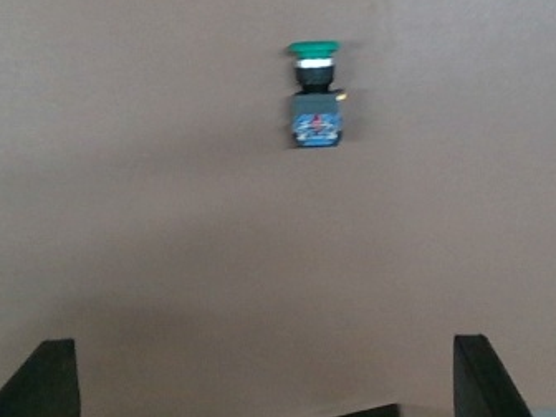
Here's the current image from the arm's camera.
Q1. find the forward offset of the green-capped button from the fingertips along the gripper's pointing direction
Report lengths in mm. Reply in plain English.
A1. The forward offset of the green-capped button from the gripper's fingertips along the gripper's pointing direction is 314 millimetres.

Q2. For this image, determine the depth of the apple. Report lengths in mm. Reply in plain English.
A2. I'd need a view that shows the apple, and this one doesn't.

